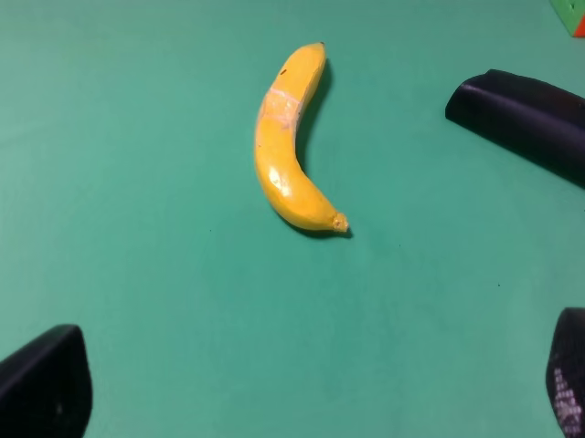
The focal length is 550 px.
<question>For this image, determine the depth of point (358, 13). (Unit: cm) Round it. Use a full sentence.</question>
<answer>The range from the camera to point (358, 13) is 54 centimeters.</answer>
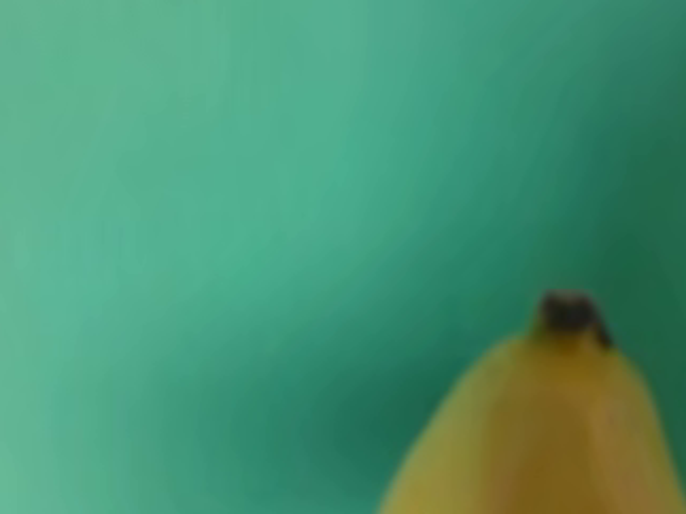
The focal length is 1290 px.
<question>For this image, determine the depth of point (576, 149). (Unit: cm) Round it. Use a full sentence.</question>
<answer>The range from the camera to point (576, 149) is 26 centimeters.</answer>
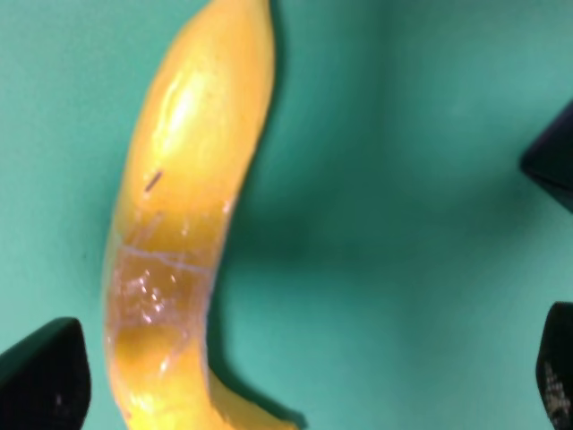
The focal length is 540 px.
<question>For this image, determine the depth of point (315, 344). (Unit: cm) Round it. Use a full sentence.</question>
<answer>The range from the camera to point (315, 344) is 22 centimeters.</answer>
